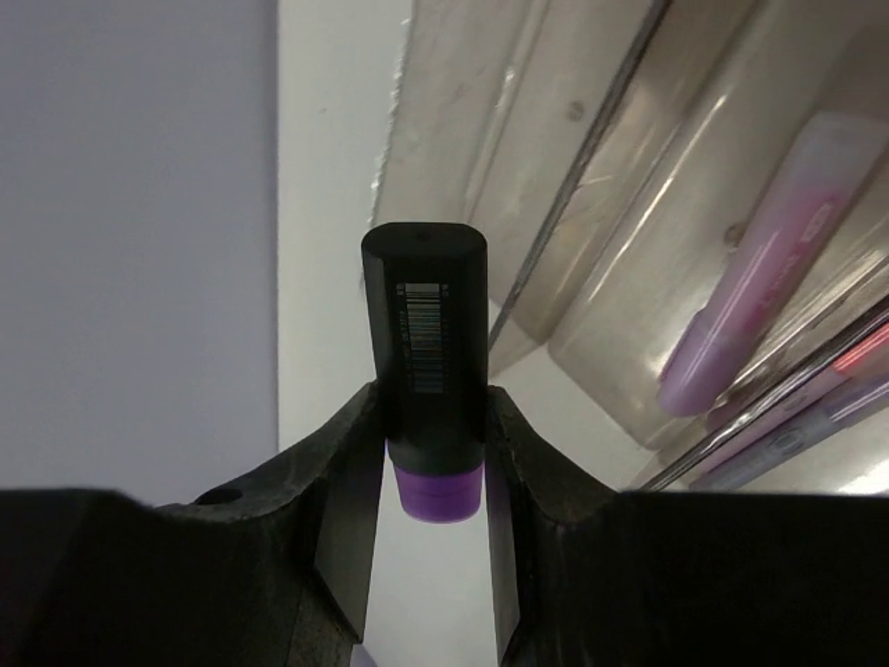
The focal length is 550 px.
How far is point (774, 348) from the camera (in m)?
0.186
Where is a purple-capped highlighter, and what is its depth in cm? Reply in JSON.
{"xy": [427, 349], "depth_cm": 11.6}
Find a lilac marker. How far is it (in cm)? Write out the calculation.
Location: (764, 266)
Opposite edges: (675, 416), (861, 111)
Size in the image = √((861 - 675)² + (416 - 111)²) = 357 px
Actual size ≈ 11.5 cm
Depth = focal length × actual size / size in the image = 550 × 11.5 / 357 = 17.7 cm
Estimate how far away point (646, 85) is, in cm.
18.9
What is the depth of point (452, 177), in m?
0.258
